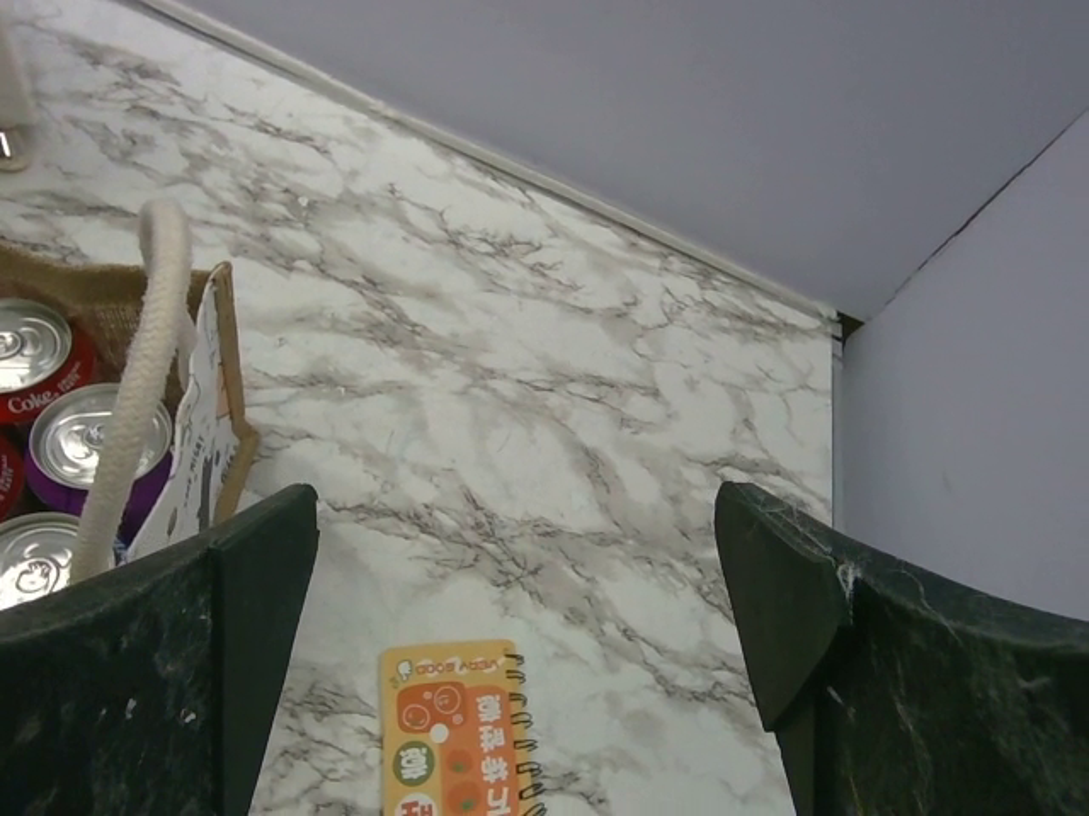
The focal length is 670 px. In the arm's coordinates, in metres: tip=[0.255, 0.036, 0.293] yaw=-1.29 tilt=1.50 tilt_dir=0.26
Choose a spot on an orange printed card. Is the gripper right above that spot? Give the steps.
Orange printed card: at (451, 760)
Going straight down, the gripper lands at: (378, 726)
Gap right in the picture ≈ 0.040 m
Gap up in the picture ≈ -0.017 m
Picture right, in the arm's axes = (cos(yaw), sin(yaw)) = (cos(-1.29), sin(-1.29)) = (0.277, -0.961)
Picture up, in the arm's axes = (-sin(yaw), cos(yaw)) = (0.961, 0.277)
Move = gap right * picture right + gap up * picture up = 0.040 * (0.277, -0.961) + (-0.017) * (0.961, 0.277) = (-0.005, -0.043) m
New position = tip + move = (0.255, 0.036) + (-0.005, -0.043) = (0.250, -0.007) m
Distance to move = sqrt((-0.005)^2 + (-0.043)^2) = 0.043 m
Lined up (within 0.02 m)? 0.043 >= 0.02, so no
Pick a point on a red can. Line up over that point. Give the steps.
Red can: at (46, 357)
Going straight down, the gripper lands at: (378, 726)
Gap right in the picture ≈ -0.179 m
Gap up in the picture ≈ 0.129 m
Picture right, in the arm's axes = (cos(yaw), sin(yaw)) = (cos(-1.29), sin(-1.29)) = (0.277, -0.961)
Picture up, in the arm's axes = (-sin(yaw), cos(yaw)) = (0.961, 0.277)
Move = gap right * picture right + gap up * picture up = -0.179 * (0.277, -0.961) + 0.129 * (0.961, 0.277) = (0.074, 0.208) m
New position = tip + move = (0.255, 0.036) + (0.074, 0.208) = (0.329, 0.244) m
Distance to move = sqrt(0.074^2 + 0.208^2) = 0.221 m
Lined up already (within 0.02 m)? 0.221 >= 0.02, so no
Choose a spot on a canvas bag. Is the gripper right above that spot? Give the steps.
Canvas bag: at (99, 298)
Going straight down, the gripper lands at: (378, 726)
Gap right in the picture ≈ -0.164 m
Gap up in the picture ≈ 0.156 m
Picture right, in the arm's axes = (cos(yaw), sin(yaw)) = (cos(-1.29), sin(-1.29)) = (0.277, -0.961)
Picture up, in the arm's axes = (-sin(yaw), cos(yaw)) = (0.961, 0.277)
Move = gap right * picture right + gap up * picture up = -0.164 * (0.277, -0.961) + 0.156 * (0.961, 0.277) = (0.104, 0.201) m
New position = tip + move = (0.255, 0.036) + (0.104, 0.201) = (0.359, 0.237) m
Distance to move = sqrt(0.104^2 + 0.201^2) = 0.226 m
Lined up (within 0.02 m)? 0.226 >= 0.02, so no
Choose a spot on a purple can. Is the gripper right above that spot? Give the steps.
Purple can: at (70, 429)
Going straight down, the gripper lands at: (378, 726)
Gap right in the picture ≈ -0.158 m
Gap up in the picture ≈ 0.094 m
Picture right, in the arm's axes = (cos(yaw), sin(yaw)) = (cos(-1.29), sin(-1.29)) = (0.277, -0.961)
Picture up, in the arm's axes = (-sin(yaw), cos(yaw)) = (0.961, 0.277)
Move = gap right * picture right + gap up * picture up = -0.158 * (0.277, -0.961) + 0.094 * (0.961, 0.277) = (0.047, 0.178) m
New position = tip + move = (0.255, 0.036) + (0.047, 0.178) = (0.302, 0.214) m
Distance to move = sqrt(0.047^2 + 0.178^2) = 0.184 m
Lined up (within 0.02 m)? 0.184 >= 0.02, so no
